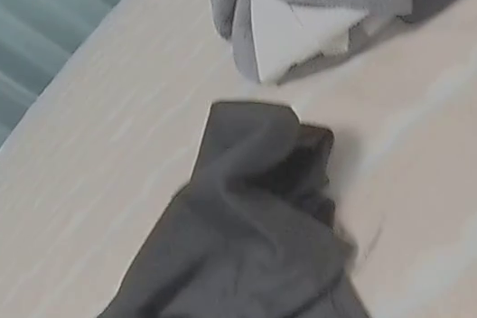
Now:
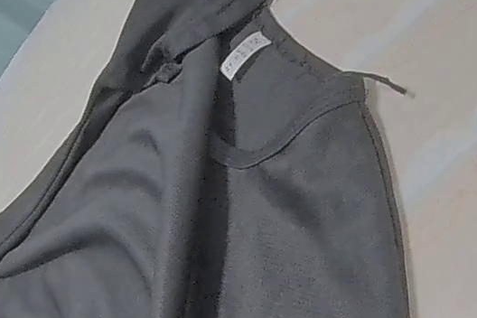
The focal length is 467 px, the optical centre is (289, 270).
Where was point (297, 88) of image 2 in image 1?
out of view
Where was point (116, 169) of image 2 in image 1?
out of view
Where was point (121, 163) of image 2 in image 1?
out of view
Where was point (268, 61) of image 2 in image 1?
out of view
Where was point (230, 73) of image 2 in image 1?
out of view
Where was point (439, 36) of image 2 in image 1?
out of view
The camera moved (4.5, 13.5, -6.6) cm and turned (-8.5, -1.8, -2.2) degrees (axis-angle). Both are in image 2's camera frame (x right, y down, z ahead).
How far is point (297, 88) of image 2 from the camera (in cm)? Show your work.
Match in image 1: out of view, so can't triangulate
Depth by eye ≈ 20.9 cm
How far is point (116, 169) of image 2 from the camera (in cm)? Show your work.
Match in image 1: out of view, so can't triangulate
Depth by eye ≈ 30.6 cm
